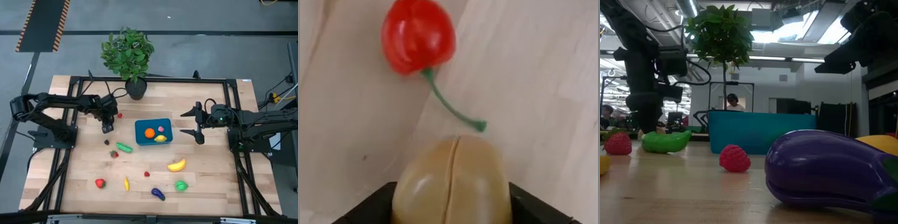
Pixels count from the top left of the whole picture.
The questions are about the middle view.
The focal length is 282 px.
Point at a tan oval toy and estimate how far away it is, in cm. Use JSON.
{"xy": [450, 214], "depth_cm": 7.2}
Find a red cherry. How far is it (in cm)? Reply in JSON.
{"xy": [418, 35], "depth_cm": 8.9}
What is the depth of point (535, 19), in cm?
10.9
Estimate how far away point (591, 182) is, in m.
0.115
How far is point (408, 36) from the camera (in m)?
0.088
